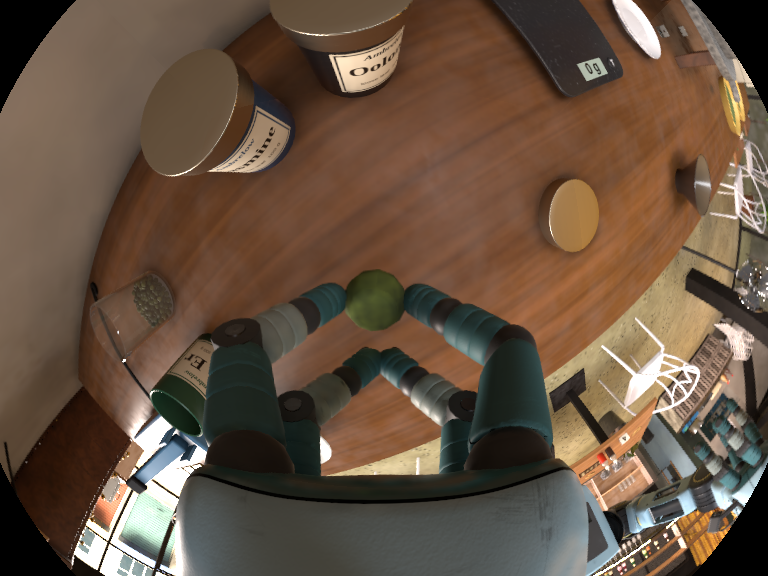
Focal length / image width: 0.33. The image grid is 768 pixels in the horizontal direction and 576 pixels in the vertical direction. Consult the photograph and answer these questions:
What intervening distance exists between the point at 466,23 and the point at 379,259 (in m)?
0.294

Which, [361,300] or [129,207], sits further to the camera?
[129,207]

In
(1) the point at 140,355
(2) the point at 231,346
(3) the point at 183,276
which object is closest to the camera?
(2) the point at 231,346

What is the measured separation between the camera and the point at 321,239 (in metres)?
0.251

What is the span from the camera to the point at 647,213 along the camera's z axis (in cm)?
23.8

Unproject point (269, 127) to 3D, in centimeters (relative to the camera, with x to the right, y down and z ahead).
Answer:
(-8.6, -12.1, 15.1)

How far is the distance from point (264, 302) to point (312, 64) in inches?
9.83

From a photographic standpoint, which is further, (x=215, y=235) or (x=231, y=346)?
(x=215, y=235)

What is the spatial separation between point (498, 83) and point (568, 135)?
105 mm

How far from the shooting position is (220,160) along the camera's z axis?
0.403 ft

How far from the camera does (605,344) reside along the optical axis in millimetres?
1534

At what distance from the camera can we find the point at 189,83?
0.085 metres

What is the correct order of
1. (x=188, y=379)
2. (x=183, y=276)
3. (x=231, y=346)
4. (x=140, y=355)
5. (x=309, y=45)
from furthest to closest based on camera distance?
(x=140, y=355) → (x=183, y=276) → (x=188, y=379) → (x=309, y=45) → (x=231, y=346)

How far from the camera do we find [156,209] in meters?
0.222

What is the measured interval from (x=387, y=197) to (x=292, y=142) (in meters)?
0.111

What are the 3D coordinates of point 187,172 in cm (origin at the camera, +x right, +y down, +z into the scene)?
(-11.8, -6.9, 10.9)

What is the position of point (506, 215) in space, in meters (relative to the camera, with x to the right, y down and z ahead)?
(0.133, -0.078, 0.246)

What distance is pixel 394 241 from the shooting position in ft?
0.836

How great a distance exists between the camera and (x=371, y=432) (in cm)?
37.3

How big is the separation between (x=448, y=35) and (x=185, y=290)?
1.437 feet

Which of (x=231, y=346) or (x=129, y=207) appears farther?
(x=129, y=207)

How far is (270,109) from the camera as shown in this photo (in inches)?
5.69

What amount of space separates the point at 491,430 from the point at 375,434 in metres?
0.393
